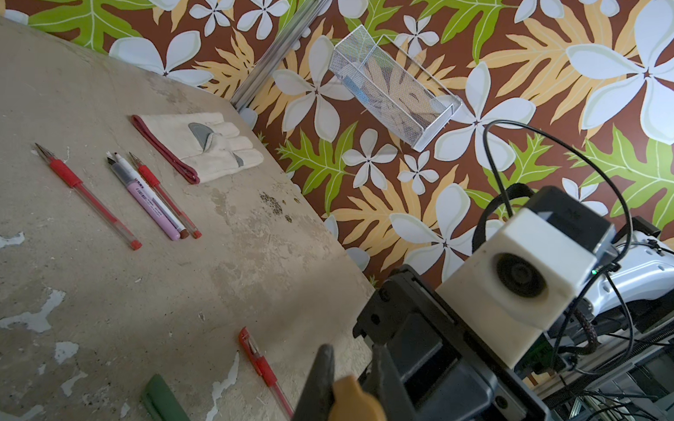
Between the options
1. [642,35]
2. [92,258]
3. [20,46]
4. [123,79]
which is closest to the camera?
[92,258]

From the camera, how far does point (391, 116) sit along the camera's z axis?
0.63 m

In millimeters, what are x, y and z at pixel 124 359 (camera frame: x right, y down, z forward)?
(-171, 112, 248)

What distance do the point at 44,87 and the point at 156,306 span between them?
11.67 inches

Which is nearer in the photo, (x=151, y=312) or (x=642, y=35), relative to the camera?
(x=151, y=312)

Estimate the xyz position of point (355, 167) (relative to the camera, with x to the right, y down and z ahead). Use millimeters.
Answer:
(50, -107, 765)

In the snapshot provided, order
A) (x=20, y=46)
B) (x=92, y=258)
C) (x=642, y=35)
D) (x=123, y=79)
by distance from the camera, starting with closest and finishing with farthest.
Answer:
(x=92, y=258) → (x=20, y=46) → (x=123, y=79) → (x=642, y=35)

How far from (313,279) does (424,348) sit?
0.40 metres

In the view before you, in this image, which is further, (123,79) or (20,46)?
(123,79)

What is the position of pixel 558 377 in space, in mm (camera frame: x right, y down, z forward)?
(483, 339, 620)

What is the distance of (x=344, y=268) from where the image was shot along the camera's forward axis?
2.132 ft

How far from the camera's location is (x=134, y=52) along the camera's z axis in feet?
1.87

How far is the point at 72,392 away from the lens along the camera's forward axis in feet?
0.70

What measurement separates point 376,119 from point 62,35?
59.9cm

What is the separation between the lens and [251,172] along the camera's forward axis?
615 mm

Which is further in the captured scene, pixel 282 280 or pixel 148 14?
pixel 148 14

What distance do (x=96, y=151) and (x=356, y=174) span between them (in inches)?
20.84

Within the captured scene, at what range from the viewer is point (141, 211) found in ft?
1.16

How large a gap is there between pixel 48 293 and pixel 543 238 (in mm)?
333

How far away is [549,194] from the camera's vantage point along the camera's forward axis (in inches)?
4.67

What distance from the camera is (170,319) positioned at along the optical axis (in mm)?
297

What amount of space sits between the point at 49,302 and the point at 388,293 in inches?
10.23

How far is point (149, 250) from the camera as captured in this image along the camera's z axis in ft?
1.08
